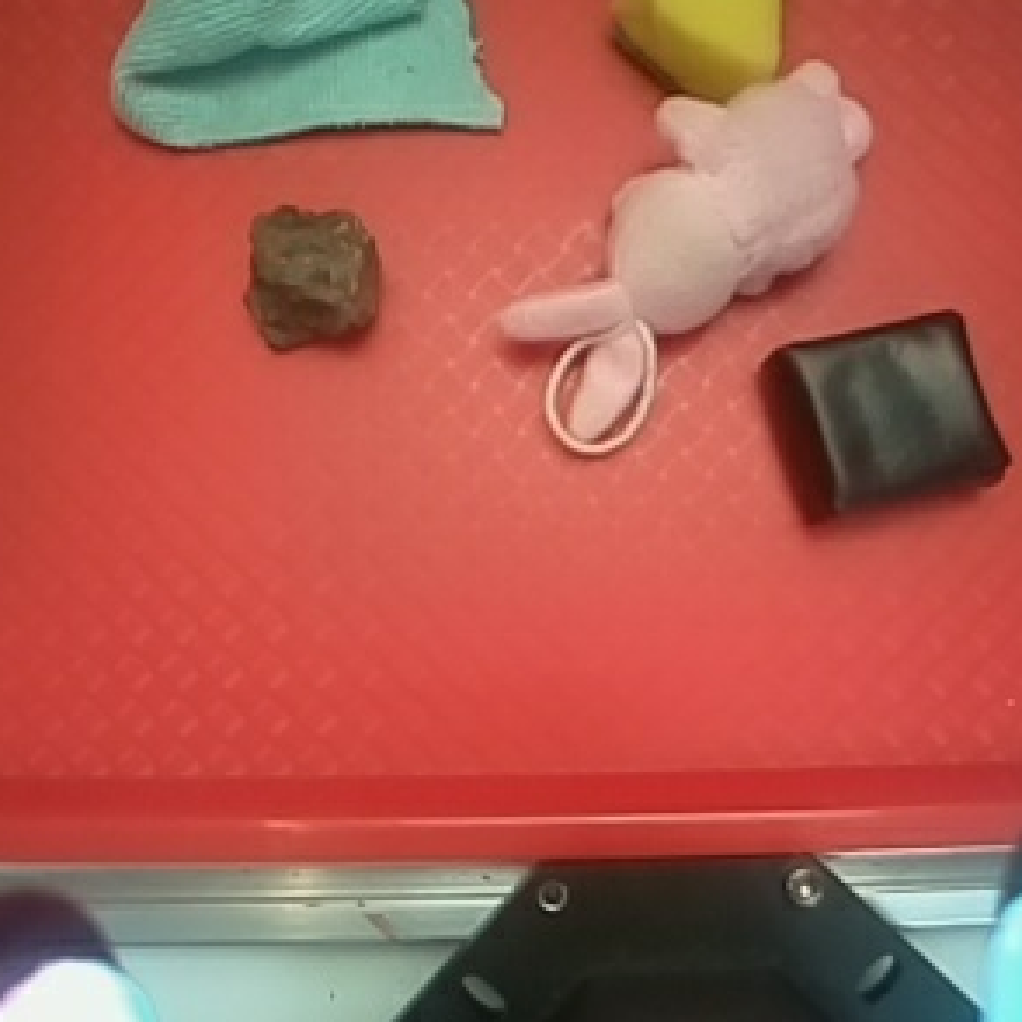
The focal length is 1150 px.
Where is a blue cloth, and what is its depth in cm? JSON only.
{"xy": [304, 1], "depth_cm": 27.7}
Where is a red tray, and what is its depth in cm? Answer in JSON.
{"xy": [571, 728], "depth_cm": 28.3}
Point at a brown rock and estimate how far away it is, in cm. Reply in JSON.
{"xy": [314, 276], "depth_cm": 26.7}
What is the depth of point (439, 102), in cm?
28.7
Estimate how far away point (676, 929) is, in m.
0.270
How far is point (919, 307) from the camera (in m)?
0.289
